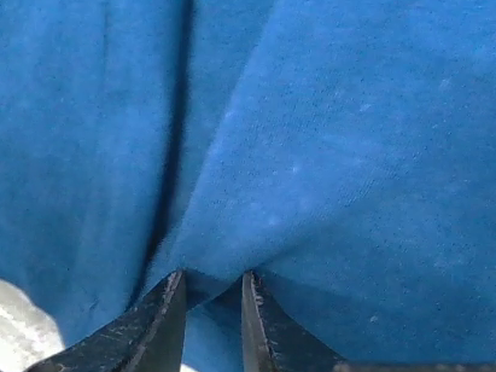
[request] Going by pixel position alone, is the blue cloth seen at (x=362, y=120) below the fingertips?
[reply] No.
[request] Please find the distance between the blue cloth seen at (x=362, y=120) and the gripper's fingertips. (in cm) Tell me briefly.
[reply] Estimated at 6.7 cm.
